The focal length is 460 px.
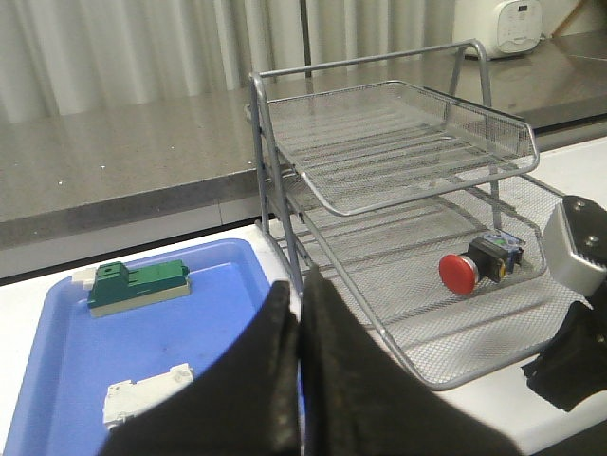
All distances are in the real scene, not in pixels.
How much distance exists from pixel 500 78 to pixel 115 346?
1014 millimetres

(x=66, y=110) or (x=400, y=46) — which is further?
(x=400, y=46)

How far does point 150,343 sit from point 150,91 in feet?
2.907

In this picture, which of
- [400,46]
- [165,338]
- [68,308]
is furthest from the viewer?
[400,46]

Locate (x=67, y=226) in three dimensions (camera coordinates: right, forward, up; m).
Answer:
(-0.336, 0.666, -0.028)

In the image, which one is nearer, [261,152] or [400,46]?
[261,152]

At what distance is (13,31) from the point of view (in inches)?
42.96

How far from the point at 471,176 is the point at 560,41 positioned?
1305 millimetres

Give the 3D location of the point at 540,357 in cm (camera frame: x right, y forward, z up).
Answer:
(17.2, 34.2, -11.0)

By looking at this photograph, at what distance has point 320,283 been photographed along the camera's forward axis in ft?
0.369

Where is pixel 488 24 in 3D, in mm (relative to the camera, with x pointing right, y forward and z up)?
(502, 1275, 496)

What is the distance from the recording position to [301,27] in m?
1.332

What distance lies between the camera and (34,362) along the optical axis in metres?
0.471

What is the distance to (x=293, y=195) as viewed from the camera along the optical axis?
1.785 feet

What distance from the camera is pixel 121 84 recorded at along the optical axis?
1.212 metres

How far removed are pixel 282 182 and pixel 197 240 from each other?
0.253 m

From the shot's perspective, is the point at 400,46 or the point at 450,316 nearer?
the point at 450,316

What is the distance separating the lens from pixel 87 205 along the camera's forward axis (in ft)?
2.172

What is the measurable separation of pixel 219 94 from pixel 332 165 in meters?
0.791

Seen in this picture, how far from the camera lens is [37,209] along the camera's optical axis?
656mm

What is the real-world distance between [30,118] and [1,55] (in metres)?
0.154

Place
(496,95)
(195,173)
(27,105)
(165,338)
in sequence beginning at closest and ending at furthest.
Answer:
(165,338), (195,173), (496,95), (27,105)

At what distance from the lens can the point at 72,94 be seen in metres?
1.164
